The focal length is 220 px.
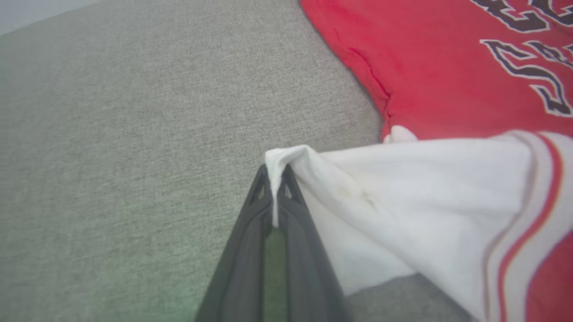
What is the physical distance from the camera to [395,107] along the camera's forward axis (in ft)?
0.39

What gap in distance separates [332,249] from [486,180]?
0.08 meters

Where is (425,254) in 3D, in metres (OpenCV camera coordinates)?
(0.056, 0.041, 0.086)

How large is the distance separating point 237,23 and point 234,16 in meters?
0.01

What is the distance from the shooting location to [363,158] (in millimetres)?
103

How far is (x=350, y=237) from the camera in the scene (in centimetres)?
9.2

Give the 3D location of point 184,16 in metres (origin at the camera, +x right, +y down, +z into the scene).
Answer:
(-0.092, -0.124, 0.192)

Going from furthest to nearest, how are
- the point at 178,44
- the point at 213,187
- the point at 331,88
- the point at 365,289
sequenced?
the point at 178,44
the point at 331,88
the point at 213,187
the point at 365,289

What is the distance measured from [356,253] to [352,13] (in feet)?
0.56

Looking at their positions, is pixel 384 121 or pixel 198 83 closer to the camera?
pixel 384 121

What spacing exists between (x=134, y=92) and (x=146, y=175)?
0.07 meters

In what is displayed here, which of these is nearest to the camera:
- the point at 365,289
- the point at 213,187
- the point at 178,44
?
the point at 365,289

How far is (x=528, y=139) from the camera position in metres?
0.10

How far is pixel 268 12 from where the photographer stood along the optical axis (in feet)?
0.59

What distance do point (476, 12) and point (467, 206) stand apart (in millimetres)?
168

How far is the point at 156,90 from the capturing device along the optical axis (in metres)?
0.14

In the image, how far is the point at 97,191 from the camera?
0.11 metres

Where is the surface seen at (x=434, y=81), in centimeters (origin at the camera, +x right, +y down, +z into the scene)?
(8.9, -4.4, 12.9)

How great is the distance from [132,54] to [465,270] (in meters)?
0.25

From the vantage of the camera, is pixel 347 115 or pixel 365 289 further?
pixel 347 115

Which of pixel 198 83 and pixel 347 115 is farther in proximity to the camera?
pixel 198 83

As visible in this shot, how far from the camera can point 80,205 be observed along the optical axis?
10.7 cm

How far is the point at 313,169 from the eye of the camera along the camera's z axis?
0.10 metres
